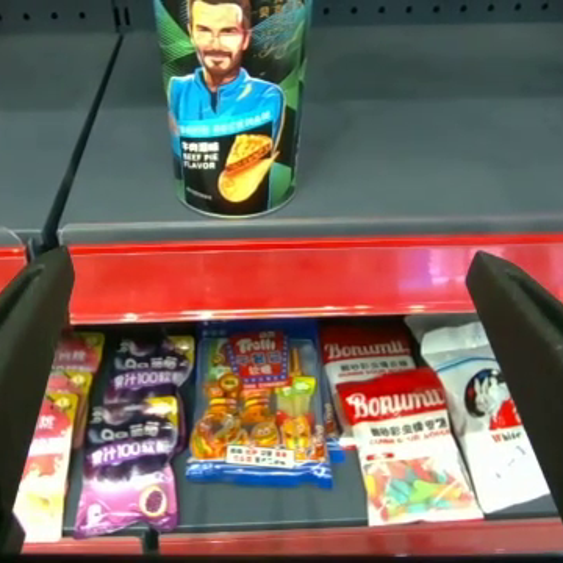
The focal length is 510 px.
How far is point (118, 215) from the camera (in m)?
0.24
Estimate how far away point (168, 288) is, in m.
0.24
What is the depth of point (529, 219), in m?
0.24
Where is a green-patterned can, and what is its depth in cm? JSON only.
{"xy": [230, 39], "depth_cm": 18.9}
